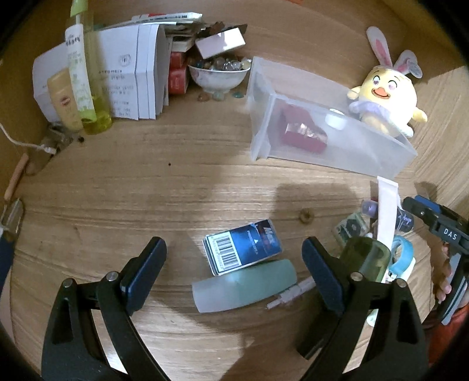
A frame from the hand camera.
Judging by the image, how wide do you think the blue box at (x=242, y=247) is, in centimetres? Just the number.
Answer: 2.7
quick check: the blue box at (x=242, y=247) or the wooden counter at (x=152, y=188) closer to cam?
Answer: blue box
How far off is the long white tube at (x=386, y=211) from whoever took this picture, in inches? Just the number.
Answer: 5.5
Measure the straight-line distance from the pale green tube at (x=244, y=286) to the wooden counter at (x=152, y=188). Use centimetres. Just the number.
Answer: 11.5
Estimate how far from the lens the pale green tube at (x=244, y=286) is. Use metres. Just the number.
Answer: 0.103
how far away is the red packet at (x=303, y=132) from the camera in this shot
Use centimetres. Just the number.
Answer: 16.3
